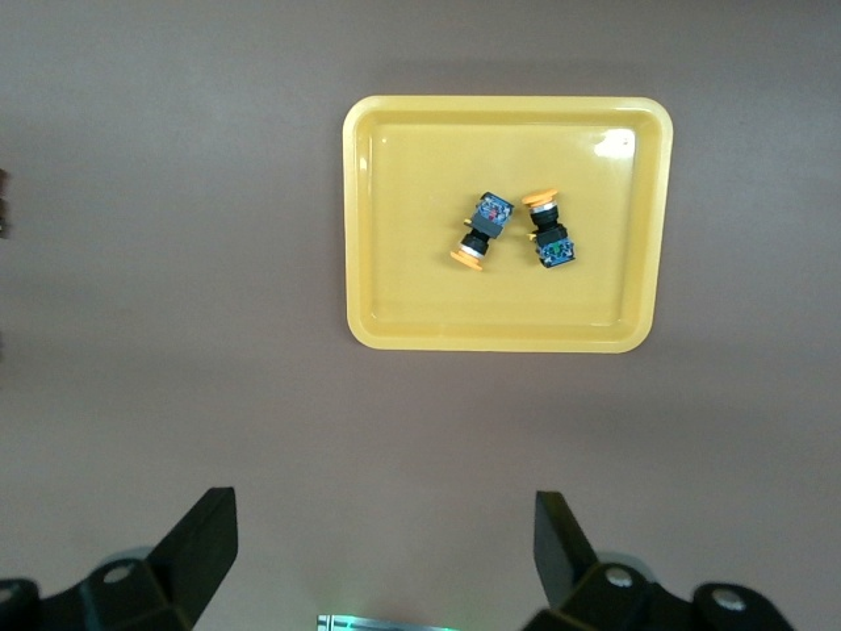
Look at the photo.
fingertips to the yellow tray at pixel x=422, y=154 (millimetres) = 450
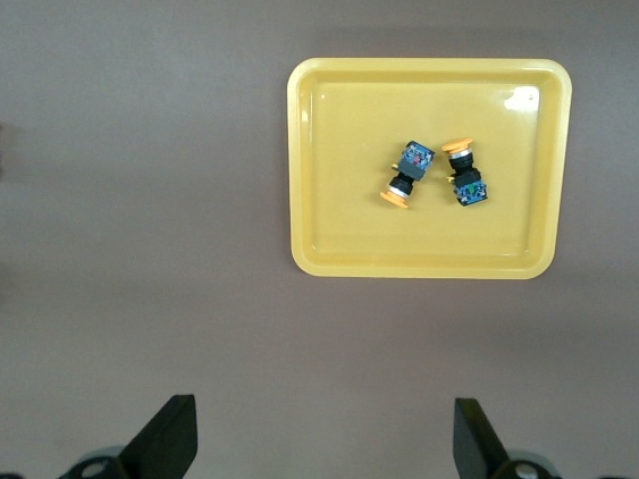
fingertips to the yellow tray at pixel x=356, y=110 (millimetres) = 449
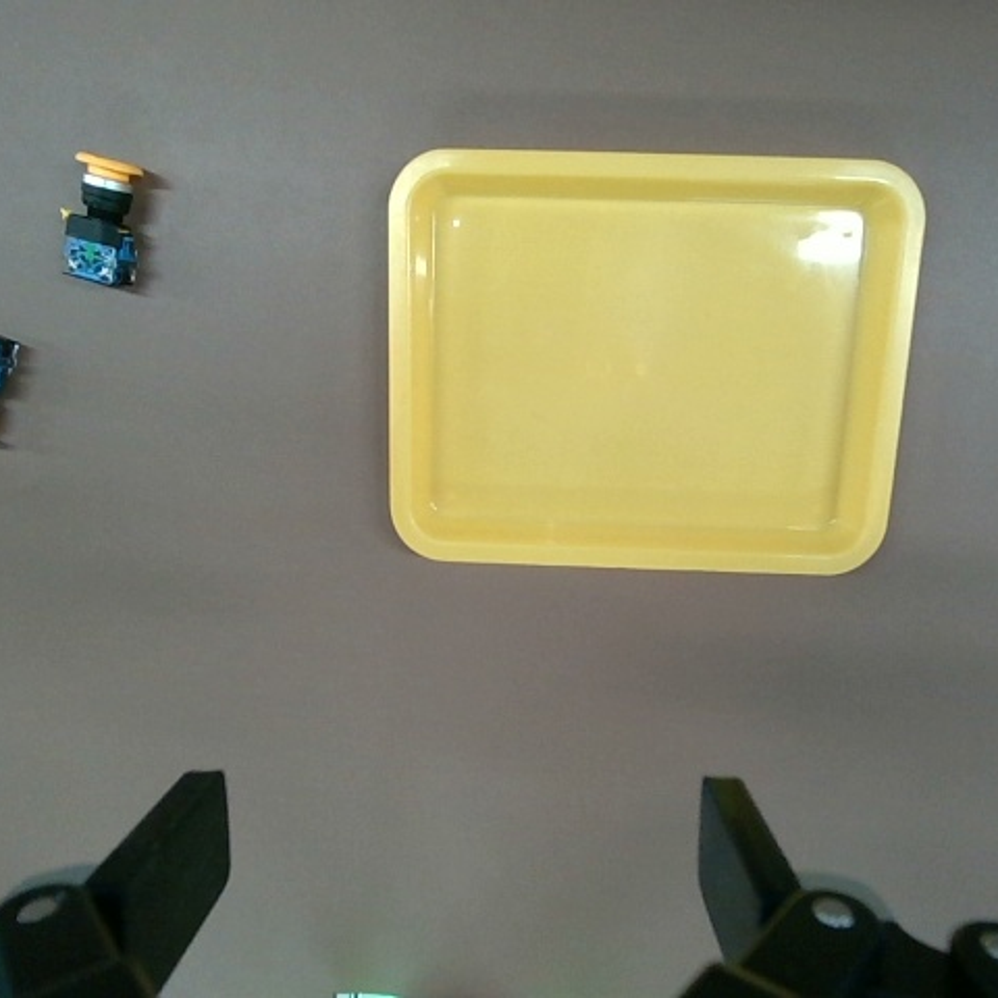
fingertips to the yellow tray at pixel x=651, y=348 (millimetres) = 423
